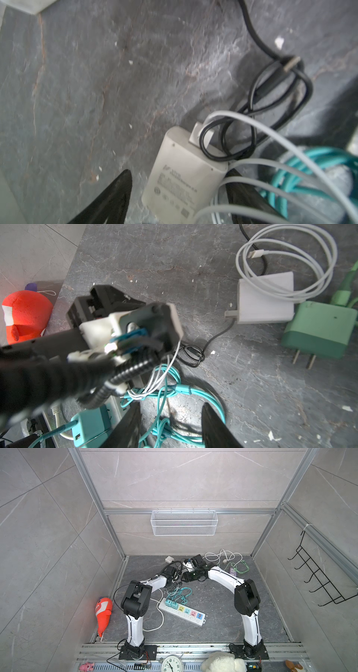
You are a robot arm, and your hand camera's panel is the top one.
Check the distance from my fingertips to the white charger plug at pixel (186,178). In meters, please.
Around 0.014 meters

